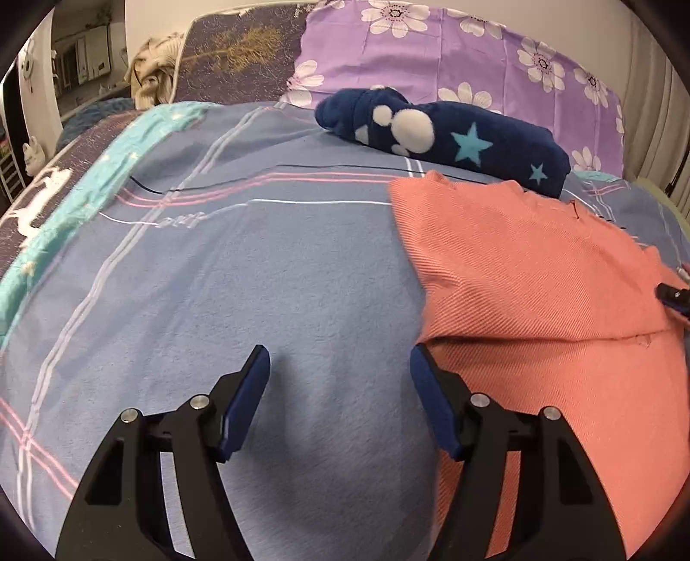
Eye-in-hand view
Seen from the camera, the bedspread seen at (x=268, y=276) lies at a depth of 0.166 m.
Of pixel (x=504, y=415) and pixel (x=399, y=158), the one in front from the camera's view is pixel (x=504, y=415).
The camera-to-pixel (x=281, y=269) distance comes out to 0.170 m.
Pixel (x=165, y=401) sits 0.108 m from the camera.
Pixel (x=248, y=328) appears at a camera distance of 0.141 m.
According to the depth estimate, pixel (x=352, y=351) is 0.133 m from the camera.
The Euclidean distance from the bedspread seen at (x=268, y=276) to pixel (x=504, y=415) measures 0.149 m.
